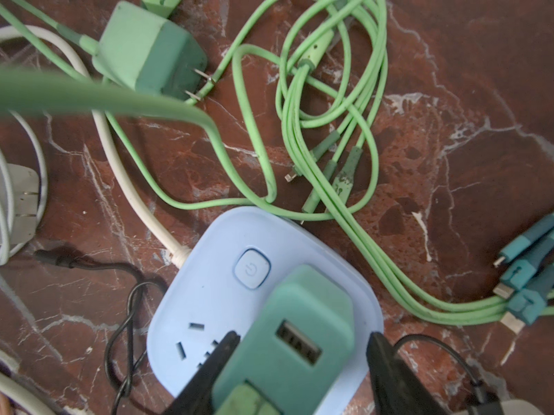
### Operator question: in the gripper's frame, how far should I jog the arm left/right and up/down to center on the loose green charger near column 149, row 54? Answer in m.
Go 0.079 meters left and 0.100 meters up.

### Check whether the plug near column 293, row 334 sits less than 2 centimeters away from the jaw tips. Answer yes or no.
no

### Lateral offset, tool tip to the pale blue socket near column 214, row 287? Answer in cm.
Around 4.0 centimeters left.

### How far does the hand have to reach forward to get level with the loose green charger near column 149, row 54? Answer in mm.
Looks like 87 millimeters.

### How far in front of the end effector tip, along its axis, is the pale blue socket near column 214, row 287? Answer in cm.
2.4 centimeters along the approach axis.

